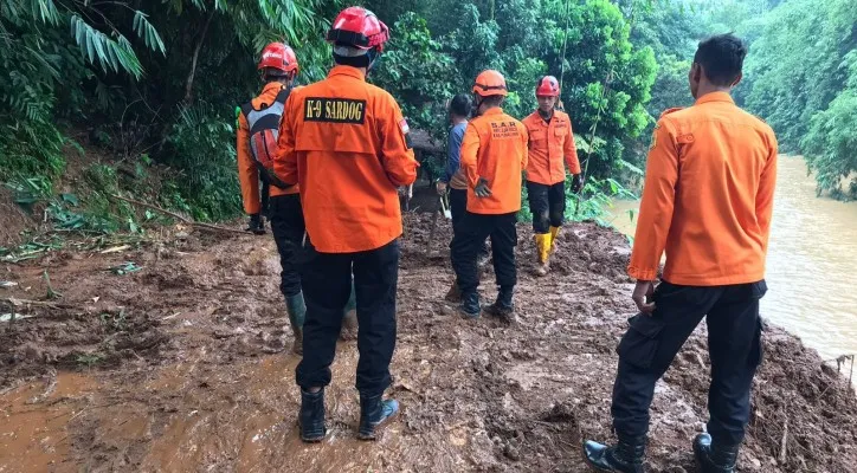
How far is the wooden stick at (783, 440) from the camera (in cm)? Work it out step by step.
Edges: (788, 418), (781, 463)
Real span ≈ 22.9 cm
Apparent span = sqrt((788 - 781)^2 + (463 - 418)^2) = 46 px
Focal length ≈ 540 px
Depth = focal length * real span / apparent span = 540 * 22.9 / 46 = 268.8 cm
